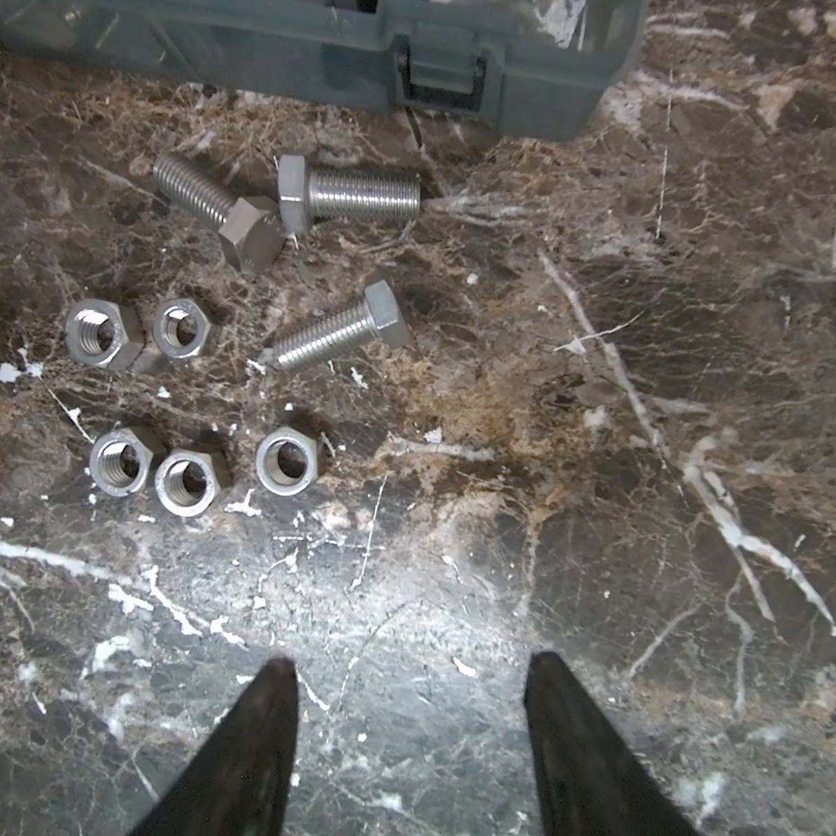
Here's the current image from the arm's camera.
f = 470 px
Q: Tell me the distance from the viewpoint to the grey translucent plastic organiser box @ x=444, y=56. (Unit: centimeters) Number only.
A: 13.9
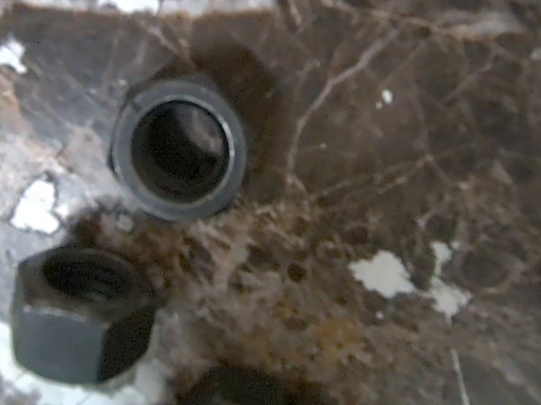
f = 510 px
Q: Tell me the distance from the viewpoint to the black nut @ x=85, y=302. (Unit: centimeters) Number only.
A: 7.4
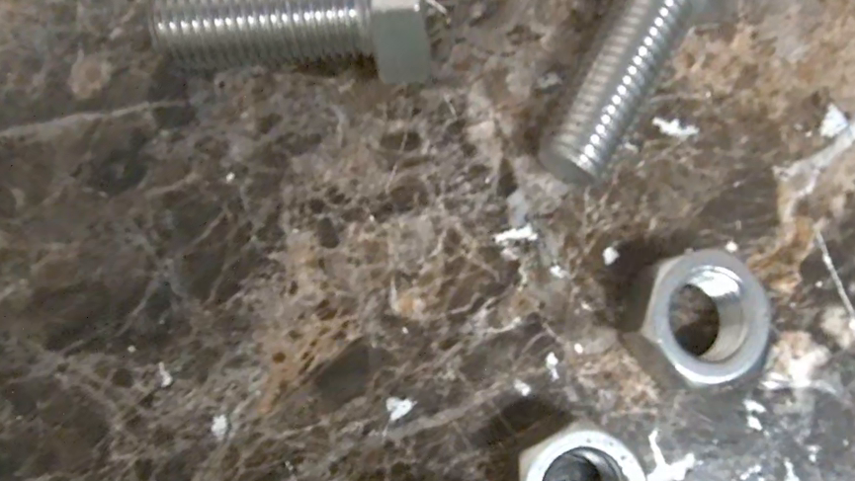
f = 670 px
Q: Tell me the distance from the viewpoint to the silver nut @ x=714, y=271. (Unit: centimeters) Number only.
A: 12.6
